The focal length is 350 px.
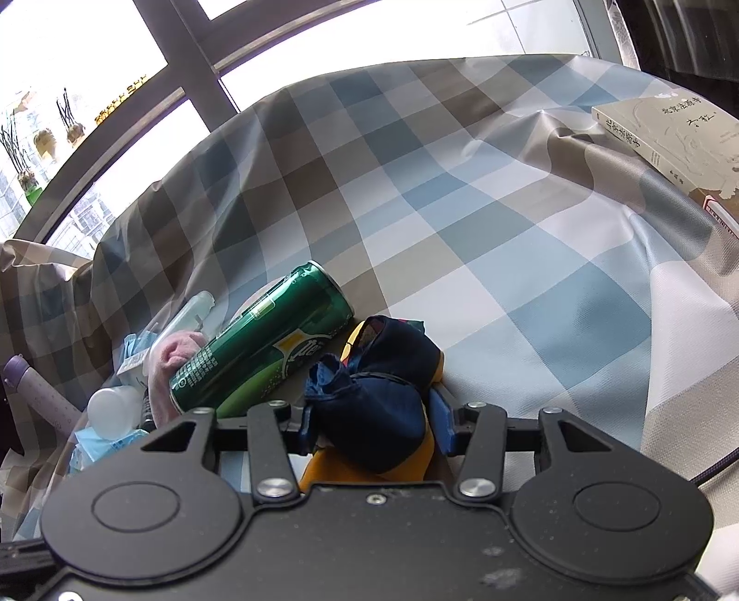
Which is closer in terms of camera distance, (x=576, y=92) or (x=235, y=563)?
(x=235, y=563)

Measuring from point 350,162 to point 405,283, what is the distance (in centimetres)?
25.1

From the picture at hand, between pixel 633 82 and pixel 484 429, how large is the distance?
17.17 inches

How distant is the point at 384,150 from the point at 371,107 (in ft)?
0.28

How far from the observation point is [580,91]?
0.32 m

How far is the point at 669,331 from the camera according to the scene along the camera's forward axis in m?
0.10

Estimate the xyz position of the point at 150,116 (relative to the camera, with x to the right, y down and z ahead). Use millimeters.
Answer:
(-495, -414, 550)

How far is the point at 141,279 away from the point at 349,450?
0.52m

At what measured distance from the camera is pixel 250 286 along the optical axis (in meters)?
0.40

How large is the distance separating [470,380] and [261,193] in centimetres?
38.4

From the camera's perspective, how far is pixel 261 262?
0.42m

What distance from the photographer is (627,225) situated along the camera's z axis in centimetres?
17.5

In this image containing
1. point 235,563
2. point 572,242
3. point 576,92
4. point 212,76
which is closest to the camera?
point 235,563

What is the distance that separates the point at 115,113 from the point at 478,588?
0.86 meters

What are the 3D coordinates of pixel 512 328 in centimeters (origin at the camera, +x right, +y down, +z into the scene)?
(7.3, 1.2, 17.5)

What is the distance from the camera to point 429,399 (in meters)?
0.14

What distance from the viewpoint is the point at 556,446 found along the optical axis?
0.07 metres

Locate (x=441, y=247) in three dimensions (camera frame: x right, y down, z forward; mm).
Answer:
(51, -46, 267)

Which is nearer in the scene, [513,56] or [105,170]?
[513,56]

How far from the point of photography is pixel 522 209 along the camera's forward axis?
0.25 m

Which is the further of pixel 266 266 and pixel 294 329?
pixel 266 266

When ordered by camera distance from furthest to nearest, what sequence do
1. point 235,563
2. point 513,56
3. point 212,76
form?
point 212,76
point 513,56
point 235,563

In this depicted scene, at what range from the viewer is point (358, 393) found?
11.8 cm
